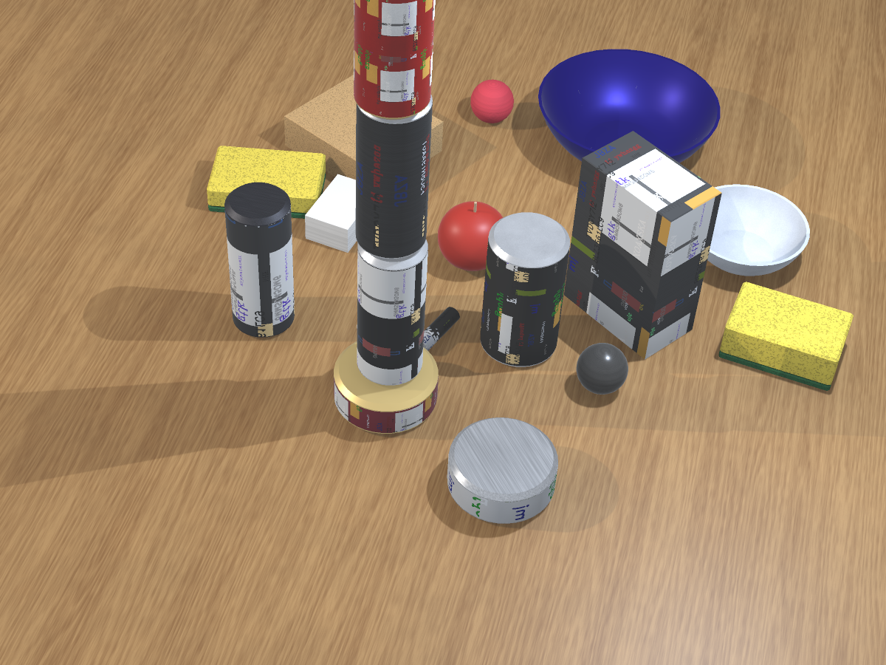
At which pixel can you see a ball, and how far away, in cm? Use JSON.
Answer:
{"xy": [602, 368], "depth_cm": 129.0}

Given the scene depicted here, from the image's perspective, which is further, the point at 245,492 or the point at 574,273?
the point at 574,273

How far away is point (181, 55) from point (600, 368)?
61.2 centimetres

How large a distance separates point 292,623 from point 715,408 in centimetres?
40.4

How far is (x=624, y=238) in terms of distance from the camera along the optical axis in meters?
1.296

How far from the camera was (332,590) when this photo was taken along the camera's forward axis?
1169 mm

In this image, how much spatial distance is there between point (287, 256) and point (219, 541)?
247 millimetres

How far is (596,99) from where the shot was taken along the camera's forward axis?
1.582m

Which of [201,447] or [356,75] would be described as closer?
[356,75]

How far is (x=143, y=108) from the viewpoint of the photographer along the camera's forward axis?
156.7cm

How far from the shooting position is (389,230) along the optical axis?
1151mm

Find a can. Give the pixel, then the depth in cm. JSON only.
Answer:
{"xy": [384, 400], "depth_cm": 125.8}

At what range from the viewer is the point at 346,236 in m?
1.417

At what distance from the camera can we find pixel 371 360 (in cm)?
125.0

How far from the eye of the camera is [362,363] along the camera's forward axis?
1261 mm

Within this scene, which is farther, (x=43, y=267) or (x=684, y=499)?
(x=43, y=267)

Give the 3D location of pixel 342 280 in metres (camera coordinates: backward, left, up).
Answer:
(-1.404, 0.089, 0.046)

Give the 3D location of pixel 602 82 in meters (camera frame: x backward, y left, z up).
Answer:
(-1.583, -0.160, 0.250)

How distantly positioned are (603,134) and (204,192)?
39.5cm
